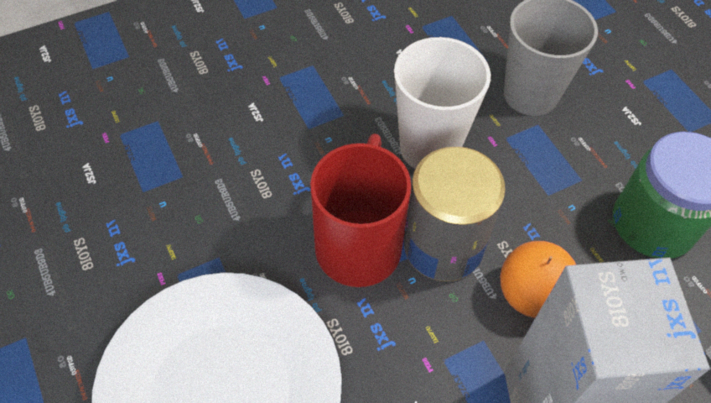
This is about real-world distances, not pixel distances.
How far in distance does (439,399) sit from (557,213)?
218mm

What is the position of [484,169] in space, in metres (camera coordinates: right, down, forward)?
(0.104, -0.026, 0.587)

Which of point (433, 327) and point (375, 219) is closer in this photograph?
point (433, 327)

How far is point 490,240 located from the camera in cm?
67.8

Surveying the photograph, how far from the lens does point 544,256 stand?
0.60 m

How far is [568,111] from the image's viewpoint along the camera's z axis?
0.76 m

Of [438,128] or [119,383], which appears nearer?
[119,383]

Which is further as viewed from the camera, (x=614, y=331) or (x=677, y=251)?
(x=677, y=251)

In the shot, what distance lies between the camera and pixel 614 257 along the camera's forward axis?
0.67 metres

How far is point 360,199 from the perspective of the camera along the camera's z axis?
67.0 cm

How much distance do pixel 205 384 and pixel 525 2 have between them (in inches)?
18.15

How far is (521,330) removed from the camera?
63.1 centimetres

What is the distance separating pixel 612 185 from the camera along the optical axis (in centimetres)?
71.3

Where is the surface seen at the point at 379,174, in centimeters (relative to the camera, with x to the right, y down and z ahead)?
(2.1, -2.4, 62.8)

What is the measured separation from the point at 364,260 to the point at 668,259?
246 millimetres

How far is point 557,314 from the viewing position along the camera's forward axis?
18.23 inches

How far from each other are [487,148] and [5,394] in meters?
0.49
